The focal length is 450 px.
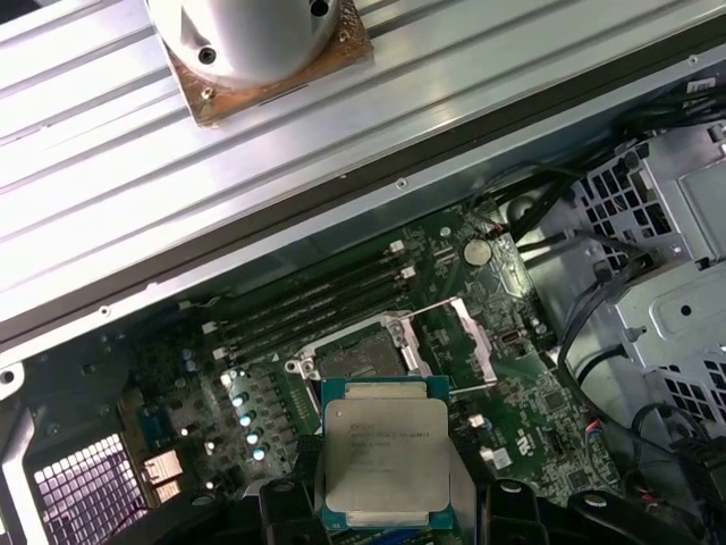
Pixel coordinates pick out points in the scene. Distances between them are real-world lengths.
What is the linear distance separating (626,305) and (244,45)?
0.990 ft

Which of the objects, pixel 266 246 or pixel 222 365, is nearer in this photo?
pixel 266 246

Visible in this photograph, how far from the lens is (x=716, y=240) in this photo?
255mm

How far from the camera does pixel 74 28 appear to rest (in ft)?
1.220

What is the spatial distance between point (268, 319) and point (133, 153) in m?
0.181

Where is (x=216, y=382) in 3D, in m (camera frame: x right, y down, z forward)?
(-0.107, 0.078, 0.334)

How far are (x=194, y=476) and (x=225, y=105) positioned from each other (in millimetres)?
287

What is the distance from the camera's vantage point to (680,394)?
1.061ft

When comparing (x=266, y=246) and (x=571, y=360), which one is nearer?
(x=266, y=246)

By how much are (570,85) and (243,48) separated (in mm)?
231

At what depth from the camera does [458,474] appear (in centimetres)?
13.7

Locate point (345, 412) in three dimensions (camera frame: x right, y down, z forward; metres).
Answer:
(-0.005, 0.047, 0.156)

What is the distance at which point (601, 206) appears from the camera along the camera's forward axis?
1.054ft

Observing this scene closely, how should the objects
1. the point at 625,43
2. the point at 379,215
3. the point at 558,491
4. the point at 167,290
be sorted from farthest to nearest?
the point at 625,43, the point at 558,491, the point at 379,215, the point at 167,290

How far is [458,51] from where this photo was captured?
0.367 m

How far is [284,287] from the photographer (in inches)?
13.29

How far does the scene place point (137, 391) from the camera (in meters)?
0.310
